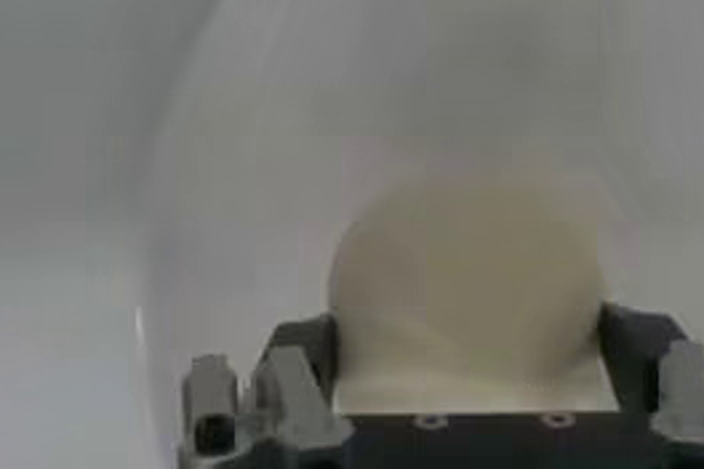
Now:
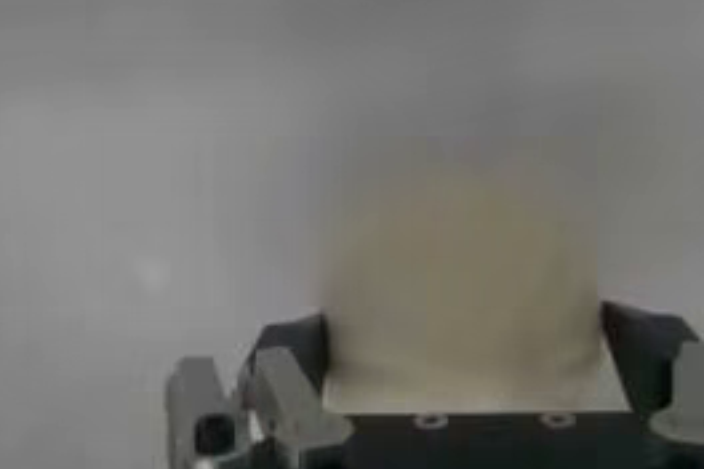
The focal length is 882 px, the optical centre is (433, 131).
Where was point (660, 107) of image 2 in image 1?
out of view
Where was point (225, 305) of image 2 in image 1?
out of view
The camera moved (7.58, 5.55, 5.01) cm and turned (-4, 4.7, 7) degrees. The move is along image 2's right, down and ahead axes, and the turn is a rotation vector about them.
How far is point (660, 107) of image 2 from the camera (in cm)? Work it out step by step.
In image 1: out of view, so can't triangulate
Estimated depth ≈ 25.0 cm
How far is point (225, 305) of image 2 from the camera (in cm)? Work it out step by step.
In image 1: out of view, so can't triangulate
Estimated depth ≈ 23.1 cm
